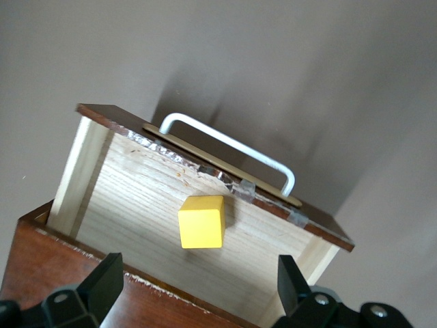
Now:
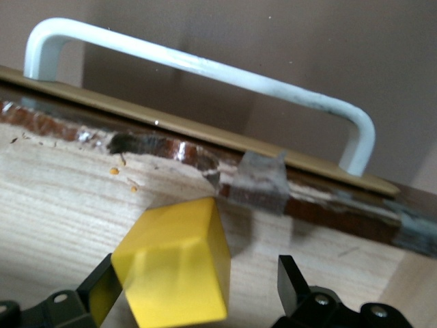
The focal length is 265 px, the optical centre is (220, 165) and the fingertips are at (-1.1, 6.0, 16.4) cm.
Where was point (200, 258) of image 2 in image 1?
[215, 218]
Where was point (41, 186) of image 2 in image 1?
[139, 175]
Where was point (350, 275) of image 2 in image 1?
[283, 247]
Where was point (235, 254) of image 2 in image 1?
[228, 226]
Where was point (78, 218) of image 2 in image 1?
[153, 194]
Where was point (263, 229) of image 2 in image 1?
[244, 216]
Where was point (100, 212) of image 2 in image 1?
[165, 193]
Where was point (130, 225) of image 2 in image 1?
[179, 202]
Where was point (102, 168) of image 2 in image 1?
[172, 172]
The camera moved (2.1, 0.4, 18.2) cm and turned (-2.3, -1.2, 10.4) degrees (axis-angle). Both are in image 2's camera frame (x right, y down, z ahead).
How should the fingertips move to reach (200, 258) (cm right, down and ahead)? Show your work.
Same point in image 1: (215, 218)
Lens distortion: small
Corrected for the turn = (215, 218) rotated by (2.3, 1.2, -10.4) degrees = (229, 207)
Shift in y = 207 - 258 = -51 px
Pixels from centre = 207 - 165 = 42 px
Depth = (focal length * move down - pixels from centre * move ahead) / shift = (265 * 0.4 - 42 * 18.2) / (-51) = (106 - 764.4) / (-51) = -658.4 / (-51) = 12.9 cm
Right of the camera = (x - centre x) * depth / focal length = (200 - 220) * 12.9 / 265 = -1.0 cm
Down from the camera = (y - centre y) * depth / focal length = (258 - 165) * 12.9 / 265 = 4.5 cm
Offset = (right, down, depth) - fingertips = (-1.0, 4.5, 12.9) - (-1.1, 6.0, 16.4) = (0.1, -1.5, -3.5) cm
Would the fingertips close on that exact spot? maybe
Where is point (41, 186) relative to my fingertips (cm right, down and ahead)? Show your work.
Same point in image 1: (139, 175)
Lens distortion: small
Corrected for the turn = (139, 175) rotated by (2.3, 1.2, -10.4) degrees = (147, 178)
Shift in x = 147 - 41 = 106 px
Pixels from centre = 147 - 220 = -73 px
Depth = (focal length * move right - pixels from centre * move ahead) / shift = (265 * 2.1 - (-73) * 18.2) / 106 = (556.5 - (-1328.6)) / 106 = 1885.1 / 106 = 17.8 cm
Right of the camera = (x - centre x) * depth / focal length = (41 - 220) * 17.8 / 265 = -12.0 cm
Down from the camera = (y - centre y) * depth / focal length = (186 - 165) * 17.8 / 265 = 1.4 cm
Offset = (right, down, depth) - fingertips = (-12.0, 1.4, 17.8) - (-1.1, 6.0, 16.4) = (-10.9, -4.6, 1.4) cm
Would the fingertips close on that exact spot? no
